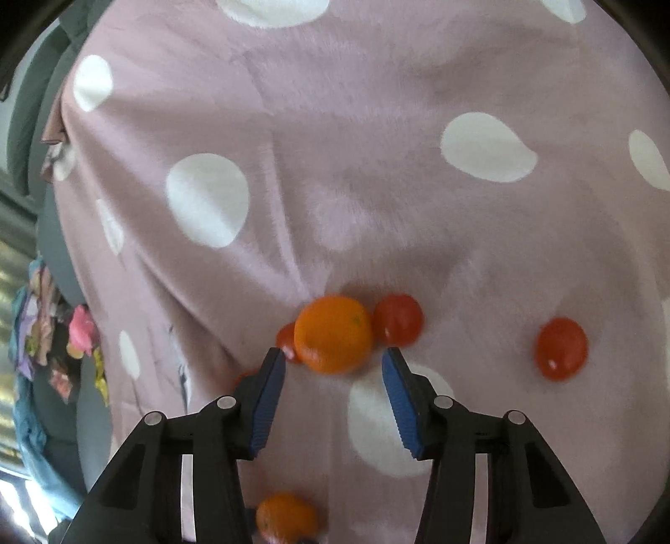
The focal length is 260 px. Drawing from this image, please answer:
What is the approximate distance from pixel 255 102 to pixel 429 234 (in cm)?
14.6

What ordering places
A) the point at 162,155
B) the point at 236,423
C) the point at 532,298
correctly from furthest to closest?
the point at 162,155
the point at 532,298
the point at 236,423

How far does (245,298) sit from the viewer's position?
0.561 ft

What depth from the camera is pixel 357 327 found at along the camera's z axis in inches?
5.12

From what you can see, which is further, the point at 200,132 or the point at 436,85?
the point at 200,132

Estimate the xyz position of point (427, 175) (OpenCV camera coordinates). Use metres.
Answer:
(0.056, -0.067, 0.139)

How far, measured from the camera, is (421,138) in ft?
0.48

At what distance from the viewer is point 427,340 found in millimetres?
139

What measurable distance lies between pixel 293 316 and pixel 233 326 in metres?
0.04

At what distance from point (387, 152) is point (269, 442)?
0.22m

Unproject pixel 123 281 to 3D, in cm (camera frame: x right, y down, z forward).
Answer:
(-24.4, -0.6, 22.6)

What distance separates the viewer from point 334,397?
152mm

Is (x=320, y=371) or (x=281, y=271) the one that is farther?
(x=281, y=271)

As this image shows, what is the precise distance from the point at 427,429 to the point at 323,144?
165 millimetres

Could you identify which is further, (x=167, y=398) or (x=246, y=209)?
(x=167, y=398)

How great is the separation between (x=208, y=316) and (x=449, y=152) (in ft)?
0.65

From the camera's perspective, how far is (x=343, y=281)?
158mm

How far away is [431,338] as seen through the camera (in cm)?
13.8

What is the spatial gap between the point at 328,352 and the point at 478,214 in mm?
112

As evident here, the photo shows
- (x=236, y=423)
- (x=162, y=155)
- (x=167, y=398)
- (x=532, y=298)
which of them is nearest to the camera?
(x=236, y=423)

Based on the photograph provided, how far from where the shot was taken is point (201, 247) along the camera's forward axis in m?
0.17

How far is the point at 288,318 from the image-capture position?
172 mm

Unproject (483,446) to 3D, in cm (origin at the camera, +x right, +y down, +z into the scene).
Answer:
(4.5, 4.8, 5.7)
